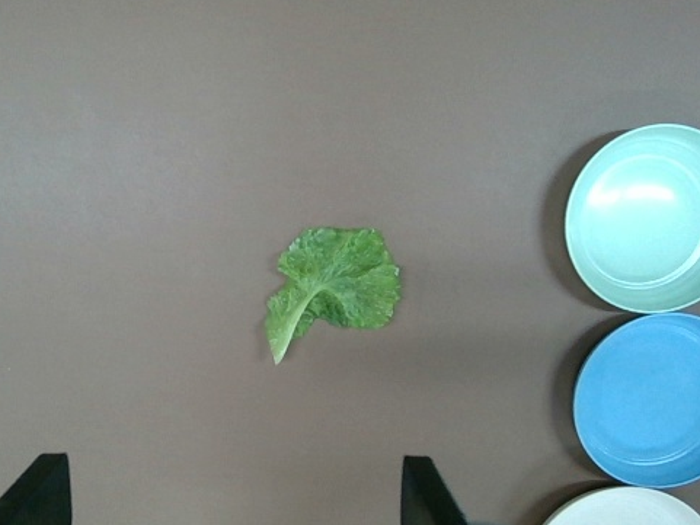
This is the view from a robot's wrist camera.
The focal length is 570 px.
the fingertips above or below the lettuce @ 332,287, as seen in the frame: below
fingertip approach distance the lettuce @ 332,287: 44 centimeters
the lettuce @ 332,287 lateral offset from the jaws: right by 7 centimeters
